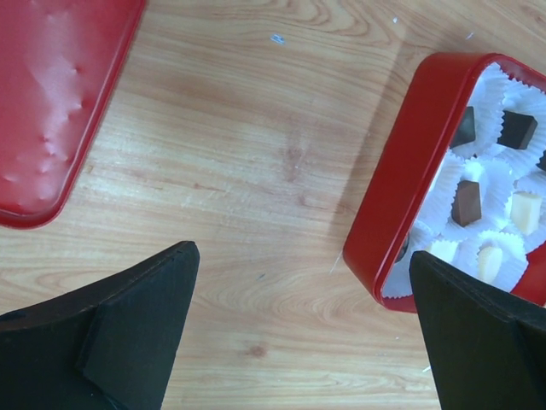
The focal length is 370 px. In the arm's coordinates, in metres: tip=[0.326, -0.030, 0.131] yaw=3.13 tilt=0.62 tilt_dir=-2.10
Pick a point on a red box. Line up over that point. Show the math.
Red box: pixel (447, 74)
Spot straight below the gripper: (248, 179)
Gap right in the image ~ 0.123 m
Gap up in the image ~ 0.070 m
Image right, in the arm's axes = (cos(yaw), sin(yaw)) = (cos(3.13), sin(3.13)) = (-1.000, 0.012)
Image up, in the arm's axes = (-sin(yaw), cos(yaw)) = (-0.012, -1.000)
Move = gap right * image right + gap up * image up = 0.123 * (-1.000, 0.012) + 0.070 * (-0.012, -1.000) = (-0.124, -0.069) m
Target = tip + move = (0.326, -0.030) + (-0.124, -0.069) = (0.202, -0.099) m
Length of the move = sqrt((-0.124)**2 + (-0.069)**2) = 0.142 m
Lined up already (within 0.02 m)? 0.142 >= 0.02, so no
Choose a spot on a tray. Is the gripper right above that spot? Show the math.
Tray: pixel (32, 55)
Spot straight below the gripper: (248, 179)
Gap right in the image ~ -0.113 m
Gap up in the image ~ 0.077 m
Image right, in the arm's axes = (cos(yaw), sin(yaw)) = (cos(3.13), sin(3.13)) = (-1.000, 0.012)
Image up, in the arm's axes = (-sin(yaw), cos(yaw)) = (-0.012, -1.000)
Move = gap right * image right + gap up * image up = -0.113 * (-1.000, 0.012) + 0.077 * (-0.012, -1.000) = (0.112, -0.078) m
Target = tip + move = (0.326, -0.030) + (0.112, -0.078) = (0.438, -0.108) m
Length of the move = sqrt(0.112**2 + (-0.078)**2) = 0.136 m
Lined up (within 0.02 m)? 0.136 >= 0.02, so no
